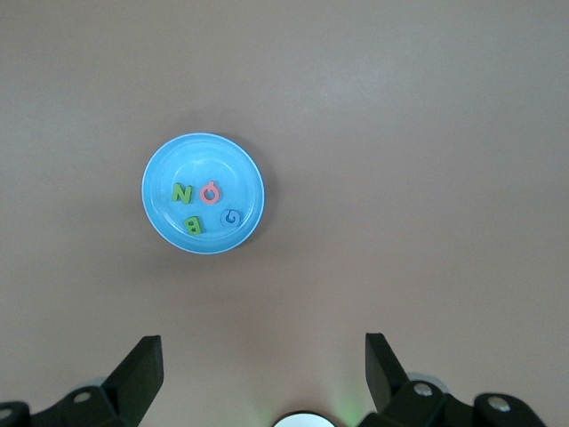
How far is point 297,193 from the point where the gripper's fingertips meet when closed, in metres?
0.42

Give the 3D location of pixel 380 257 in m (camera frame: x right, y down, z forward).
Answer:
(0.163, 0.074, 0.600)

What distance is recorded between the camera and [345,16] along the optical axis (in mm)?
510

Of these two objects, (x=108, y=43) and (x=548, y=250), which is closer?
(x=108, y=43)

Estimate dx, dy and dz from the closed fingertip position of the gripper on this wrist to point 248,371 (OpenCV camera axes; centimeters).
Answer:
(-6.2, 24.1, 49.6)

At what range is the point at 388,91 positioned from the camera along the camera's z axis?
21.04 inches

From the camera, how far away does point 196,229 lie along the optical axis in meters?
0.58

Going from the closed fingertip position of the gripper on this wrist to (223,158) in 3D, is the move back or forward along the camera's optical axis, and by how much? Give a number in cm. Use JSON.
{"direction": "forward", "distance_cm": 39.4}

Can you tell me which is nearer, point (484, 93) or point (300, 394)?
point (484, 93)

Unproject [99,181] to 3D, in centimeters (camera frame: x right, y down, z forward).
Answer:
(-31.5, -5.6, 57.5)

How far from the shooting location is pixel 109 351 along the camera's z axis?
65.4cm

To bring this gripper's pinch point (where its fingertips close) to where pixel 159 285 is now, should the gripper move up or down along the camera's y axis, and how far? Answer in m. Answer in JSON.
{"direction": "down", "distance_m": 0.067}

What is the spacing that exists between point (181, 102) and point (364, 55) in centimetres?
29.4

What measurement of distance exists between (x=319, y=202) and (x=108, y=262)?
1.280 ft

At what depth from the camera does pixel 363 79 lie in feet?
1.74

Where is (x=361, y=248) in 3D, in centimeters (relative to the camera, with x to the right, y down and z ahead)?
(13.0, 5.8, 59.6)

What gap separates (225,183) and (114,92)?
225 millimetres

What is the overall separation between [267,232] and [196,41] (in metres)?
0.32

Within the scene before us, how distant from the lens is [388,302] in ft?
2.03

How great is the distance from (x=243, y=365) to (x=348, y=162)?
0.43 metres

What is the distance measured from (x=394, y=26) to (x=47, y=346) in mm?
831

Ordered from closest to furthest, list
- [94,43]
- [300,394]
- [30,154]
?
[94,43]
[30,154]
[300,394]

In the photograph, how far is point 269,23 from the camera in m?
0.51

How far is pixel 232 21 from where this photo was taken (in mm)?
514

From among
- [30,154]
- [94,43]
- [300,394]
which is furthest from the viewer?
[300,394]

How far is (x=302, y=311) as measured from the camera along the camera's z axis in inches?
24.67
